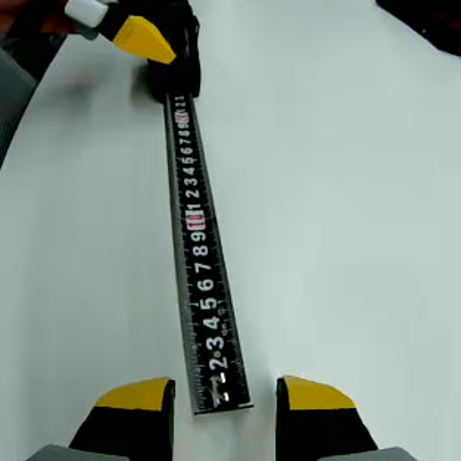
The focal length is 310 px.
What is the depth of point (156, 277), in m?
0.17
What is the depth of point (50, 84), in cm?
29.9
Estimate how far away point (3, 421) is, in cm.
12.2
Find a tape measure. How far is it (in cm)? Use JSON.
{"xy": [209, 327], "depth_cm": 14.2}
